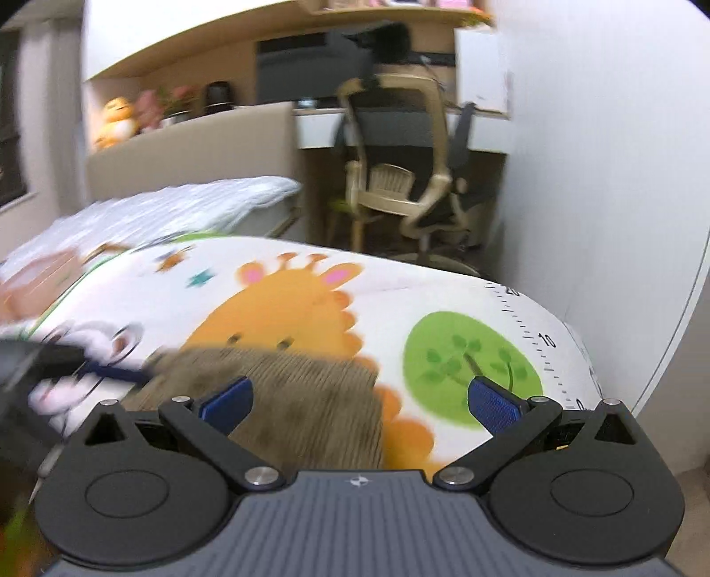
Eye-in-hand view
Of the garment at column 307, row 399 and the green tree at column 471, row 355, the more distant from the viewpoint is the green tree.
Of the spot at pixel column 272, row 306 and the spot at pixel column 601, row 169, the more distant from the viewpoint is the spot at pixel column 601, row 169.
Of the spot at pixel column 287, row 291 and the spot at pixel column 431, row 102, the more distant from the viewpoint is the spot at pixel column 431, row 102.
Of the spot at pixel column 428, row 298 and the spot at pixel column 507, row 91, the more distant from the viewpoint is the spot at pixel column 507, row 91.
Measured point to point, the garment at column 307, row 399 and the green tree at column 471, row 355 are 18.4 cm apart.
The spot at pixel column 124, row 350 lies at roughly 31.9 cm from the camera.
